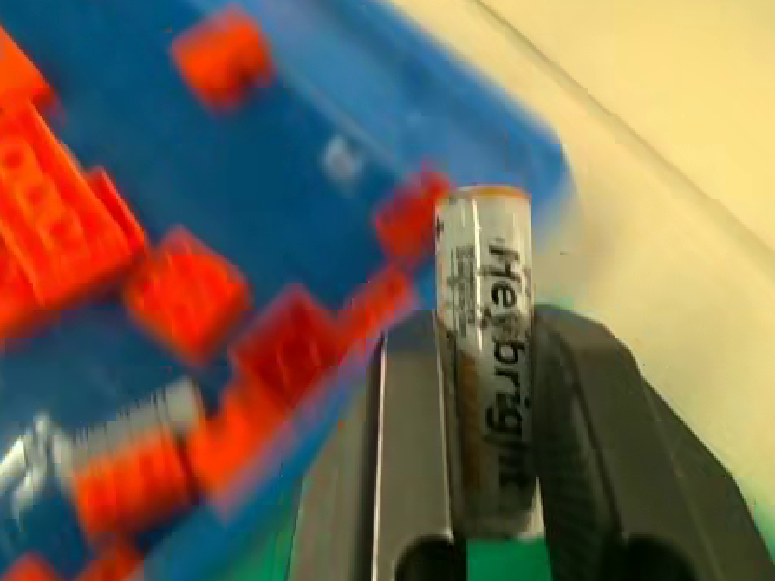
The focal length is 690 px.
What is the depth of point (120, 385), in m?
0.212
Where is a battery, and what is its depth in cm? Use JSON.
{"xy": [484, 222], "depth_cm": 9.6}
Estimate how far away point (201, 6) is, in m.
0.266
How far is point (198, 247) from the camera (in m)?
0.228
